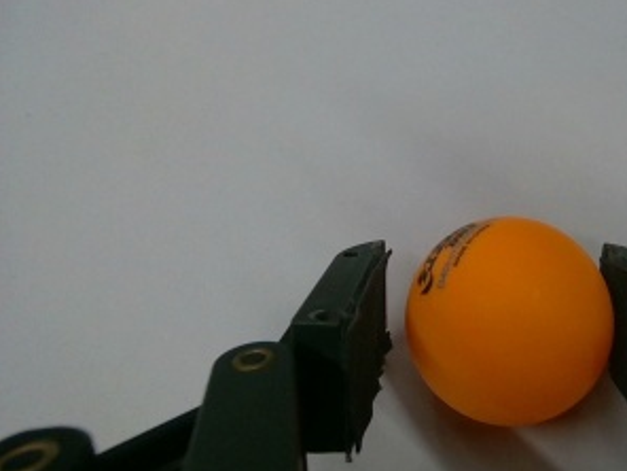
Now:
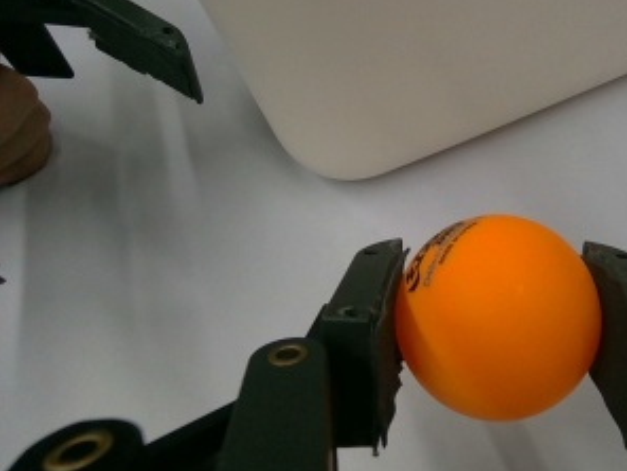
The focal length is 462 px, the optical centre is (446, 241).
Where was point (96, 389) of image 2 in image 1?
out of view
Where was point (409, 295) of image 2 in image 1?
moved
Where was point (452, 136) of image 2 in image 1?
out of view
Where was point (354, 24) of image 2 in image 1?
out of view
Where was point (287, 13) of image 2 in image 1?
out of view
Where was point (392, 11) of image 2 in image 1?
out of view
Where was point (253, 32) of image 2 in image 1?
out of view
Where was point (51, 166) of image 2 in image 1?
out of view
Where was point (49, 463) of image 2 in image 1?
on the gripper
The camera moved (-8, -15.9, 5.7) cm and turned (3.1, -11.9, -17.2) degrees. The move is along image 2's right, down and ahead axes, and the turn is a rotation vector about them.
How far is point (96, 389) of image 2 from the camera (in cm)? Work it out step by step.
In image 1: out of view, so can't triangulate
Estimated depth: about 15.9 cm
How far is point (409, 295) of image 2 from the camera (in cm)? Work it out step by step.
In image 1: it moved, so can't triangulate
Estimated depth: about 8.4 cm
